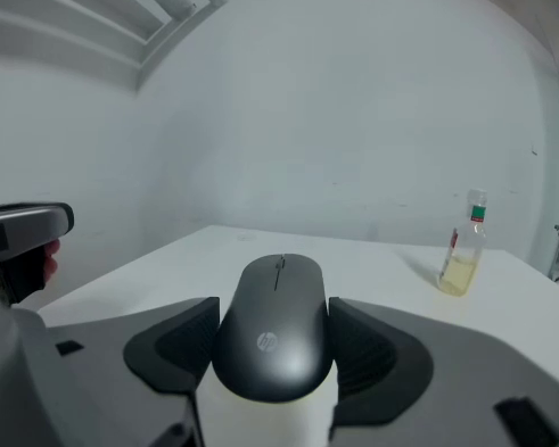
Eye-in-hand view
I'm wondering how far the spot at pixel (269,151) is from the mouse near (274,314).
61.7 cm
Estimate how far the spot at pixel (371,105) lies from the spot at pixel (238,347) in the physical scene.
72.5 cm
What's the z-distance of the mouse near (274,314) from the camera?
7.5 cm
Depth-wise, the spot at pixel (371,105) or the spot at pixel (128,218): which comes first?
The spot at pixel (371,105)
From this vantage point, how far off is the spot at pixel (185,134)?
64.7 cm
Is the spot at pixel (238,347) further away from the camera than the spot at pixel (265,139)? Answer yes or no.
No
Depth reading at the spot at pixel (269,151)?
60.7 cm
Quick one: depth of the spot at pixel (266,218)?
67.7 cm
